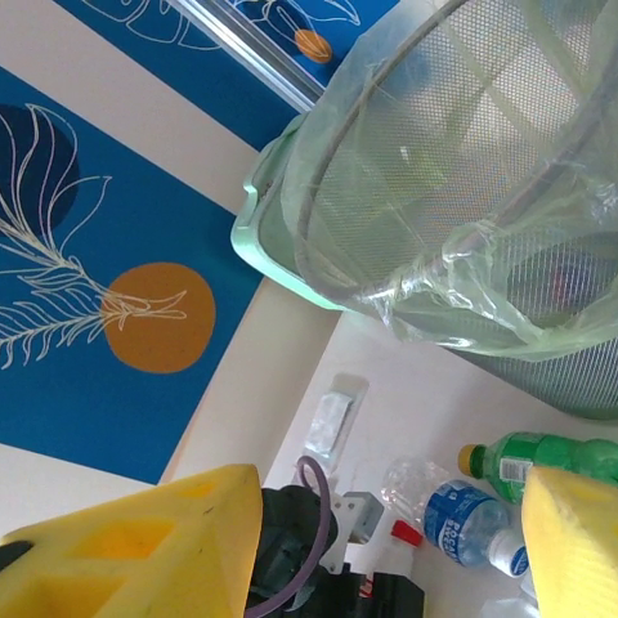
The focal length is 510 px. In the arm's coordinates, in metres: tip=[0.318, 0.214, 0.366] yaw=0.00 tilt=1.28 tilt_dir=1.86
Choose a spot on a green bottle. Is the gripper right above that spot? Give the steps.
Green bottle: pixel (504, 462)
Where the gripper would land: right of the picture
Error right in the picture ≈ -0.145 m
Error up in the picture ≈ 0.138 m
Picture right, in the arm's axes = (cos(yaw), sin(yaw)) = (cos(0.00), sin(0.00)) = (1.000, 0.000)
Picture up, in the arm's axes = (-sin(yaw), cos(yaw)) = (0.000, 1.000)
Move = error right * picture right + error up * picture up = -0.145 * (1.000, 0.000) + 0.138 * (0.000, 1.000) = (-0.145, 0.138) m
Goal = tip + move = (0.318, 0.214) + (-0.145, 0.138) = (0.173, 0.352) m
Length of the move = sqrt((-0.145)^2 + 0.138^2) = 0.200 m
Lined up (within 0.02 m)? 0.200 >= 0.02, so no
